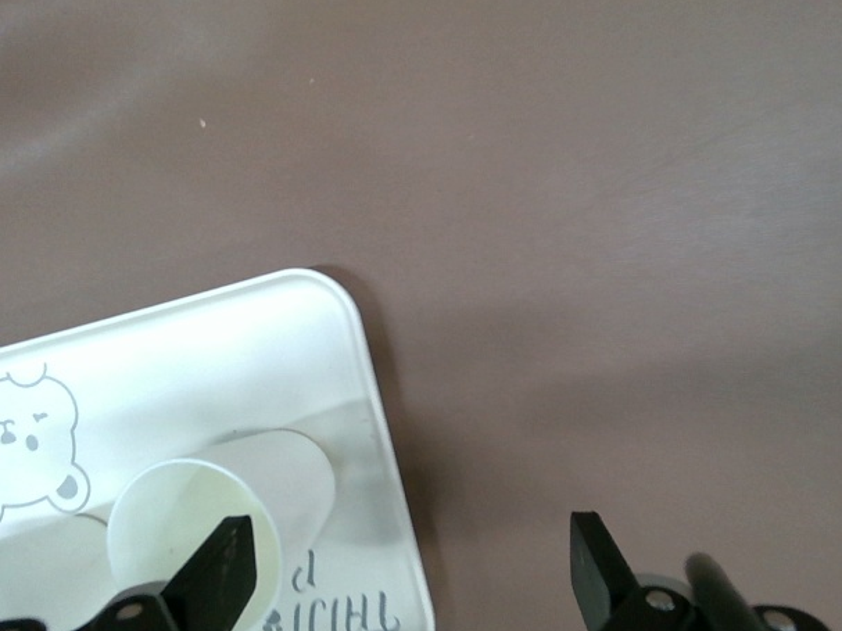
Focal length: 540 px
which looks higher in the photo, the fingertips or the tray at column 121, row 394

the tray at column 121, row 394

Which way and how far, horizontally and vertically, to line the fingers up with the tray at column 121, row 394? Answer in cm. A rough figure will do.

left: 17, up: 1

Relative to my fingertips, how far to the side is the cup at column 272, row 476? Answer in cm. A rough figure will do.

left: 6

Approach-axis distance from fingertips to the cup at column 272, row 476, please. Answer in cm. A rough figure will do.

7

